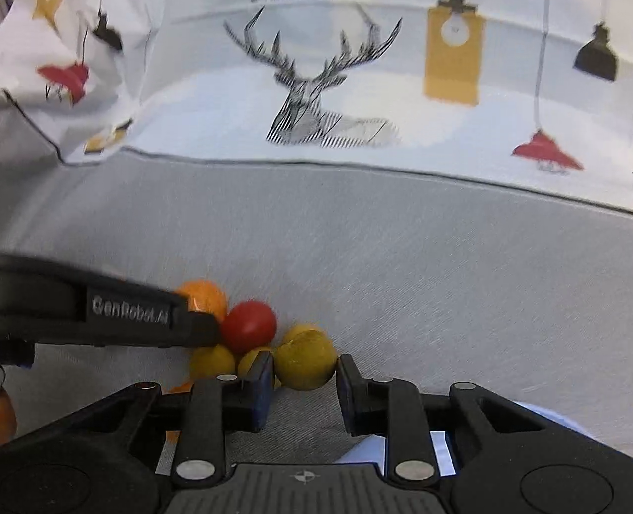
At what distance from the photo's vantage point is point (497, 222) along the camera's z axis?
259mm

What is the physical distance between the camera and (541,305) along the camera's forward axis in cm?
21.5

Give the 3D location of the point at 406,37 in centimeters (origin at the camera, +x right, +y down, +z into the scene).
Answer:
(9.6, -23.1, 33.4)

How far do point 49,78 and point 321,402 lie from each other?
0.405 metres

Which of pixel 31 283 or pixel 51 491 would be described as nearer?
pixel 51 491

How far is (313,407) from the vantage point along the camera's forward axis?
0.195 metres

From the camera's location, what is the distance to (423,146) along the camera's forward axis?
1.033 feet

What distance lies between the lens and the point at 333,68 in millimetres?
372

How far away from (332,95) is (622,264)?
32.0 centimetres

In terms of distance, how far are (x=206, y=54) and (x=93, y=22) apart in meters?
0.155

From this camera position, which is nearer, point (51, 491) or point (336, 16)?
point (51, 491)

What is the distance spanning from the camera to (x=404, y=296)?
231 millimetres

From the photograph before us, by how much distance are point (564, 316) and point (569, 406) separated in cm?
6.2

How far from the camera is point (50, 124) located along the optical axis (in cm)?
31.1

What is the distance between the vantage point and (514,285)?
227 mm

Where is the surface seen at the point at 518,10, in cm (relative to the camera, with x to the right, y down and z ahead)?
(20.6, -25.4, 27.6)

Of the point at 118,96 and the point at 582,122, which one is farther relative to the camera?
the point at 118,96

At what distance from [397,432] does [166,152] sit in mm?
336

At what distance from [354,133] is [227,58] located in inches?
7.40

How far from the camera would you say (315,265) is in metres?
0.249

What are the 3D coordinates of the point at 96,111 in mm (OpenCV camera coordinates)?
(-267, -183, 375)

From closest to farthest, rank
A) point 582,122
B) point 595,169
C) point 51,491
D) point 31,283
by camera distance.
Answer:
point 51,491 < point 31,283 < point 595,169 < point 582,122

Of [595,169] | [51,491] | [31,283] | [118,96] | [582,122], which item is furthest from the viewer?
[118,96]
